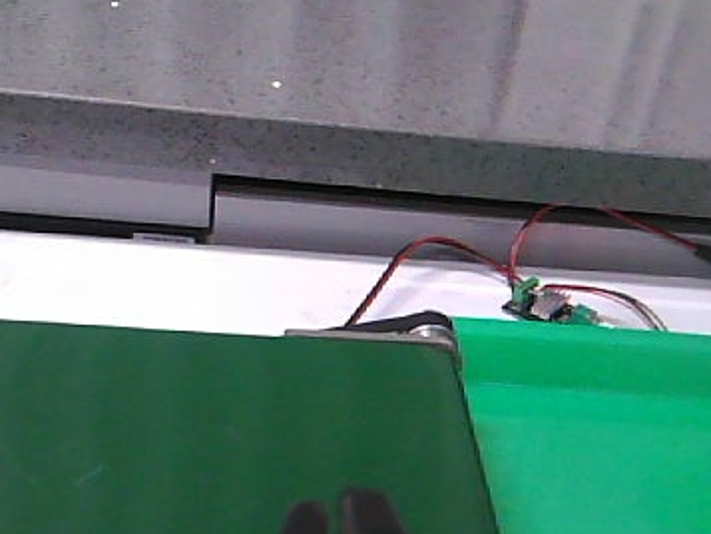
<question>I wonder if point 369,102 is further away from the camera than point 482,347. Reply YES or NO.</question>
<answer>YES</answer>
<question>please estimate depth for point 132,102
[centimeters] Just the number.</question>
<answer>55.0</answer>
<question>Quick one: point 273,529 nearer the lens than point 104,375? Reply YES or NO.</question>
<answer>YES</answer>
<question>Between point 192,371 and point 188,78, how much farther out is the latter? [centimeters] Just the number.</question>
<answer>19.2</answer>
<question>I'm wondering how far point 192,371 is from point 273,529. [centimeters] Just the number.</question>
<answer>8.8</answer>
